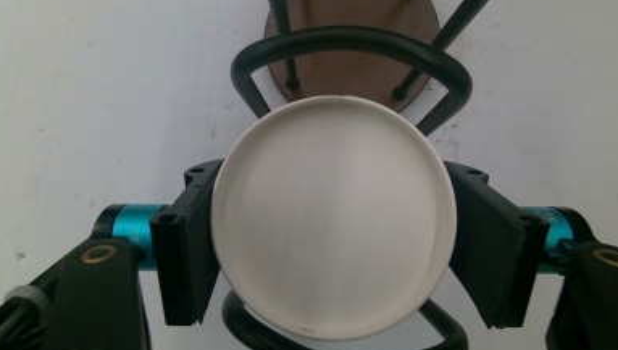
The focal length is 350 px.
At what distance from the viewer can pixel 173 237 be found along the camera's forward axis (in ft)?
0.234

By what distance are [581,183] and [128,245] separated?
245 millimetres

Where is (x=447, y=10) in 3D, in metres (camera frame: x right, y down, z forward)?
(0.088, -0.104, 0.225)

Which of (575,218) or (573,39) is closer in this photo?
(575,218)

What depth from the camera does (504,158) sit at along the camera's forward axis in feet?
0.704

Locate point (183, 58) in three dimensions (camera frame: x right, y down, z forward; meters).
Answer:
(-0.083, -0.077, 0.230)

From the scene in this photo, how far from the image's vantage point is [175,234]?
0.071 meters

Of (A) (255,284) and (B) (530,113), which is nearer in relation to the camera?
(A) (255,284)

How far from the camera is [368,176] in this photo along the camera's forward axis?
0.274 ft

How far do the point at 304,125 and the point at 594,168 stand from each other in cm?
21.4

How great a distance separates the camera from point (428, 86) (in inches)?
8.69

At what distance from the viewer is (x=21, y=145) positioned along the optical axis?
0.754ft

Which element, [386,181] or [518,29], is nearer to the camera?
[386,181]

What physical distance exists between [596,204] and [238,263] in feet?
0.742

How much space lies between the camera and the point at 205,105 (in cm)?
22.7

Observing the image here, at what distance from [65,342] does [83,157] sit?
0.217 meters

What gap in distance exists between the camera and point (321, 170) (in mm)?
84

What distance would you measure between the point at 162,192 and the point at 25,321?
0.565 ft

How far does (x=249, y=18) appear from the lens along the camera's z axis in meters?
0.230

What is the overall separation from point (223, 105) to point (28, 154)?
0.137m

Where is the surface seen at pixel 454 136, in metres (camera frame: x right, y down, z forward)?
(0.089, -0.024, 0.217)
